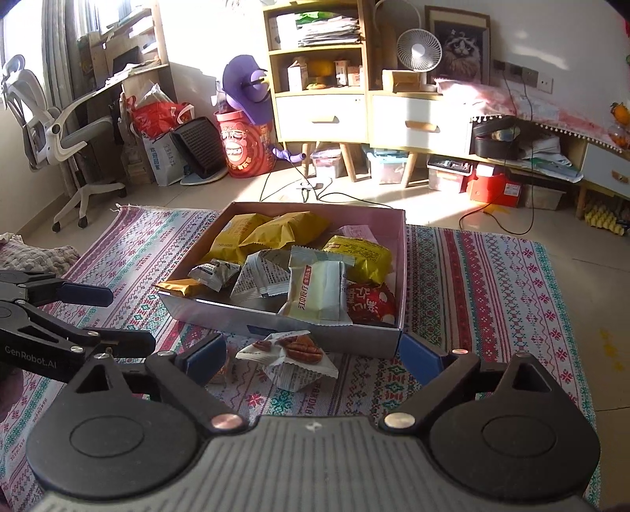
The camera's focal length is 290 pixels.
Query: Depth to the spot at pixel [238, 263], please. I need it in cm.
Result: 34.1
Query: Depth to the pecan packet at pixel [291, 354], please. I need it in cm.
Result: 21.2
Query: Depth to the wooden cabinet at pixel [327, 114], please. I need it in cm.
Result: 103.9
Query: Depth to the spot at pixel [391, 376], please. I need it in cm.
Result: 24.2
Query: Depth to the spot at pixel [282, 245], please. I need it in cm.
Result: 31.3
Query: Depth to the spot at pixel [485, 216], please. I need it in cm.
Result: 97.5
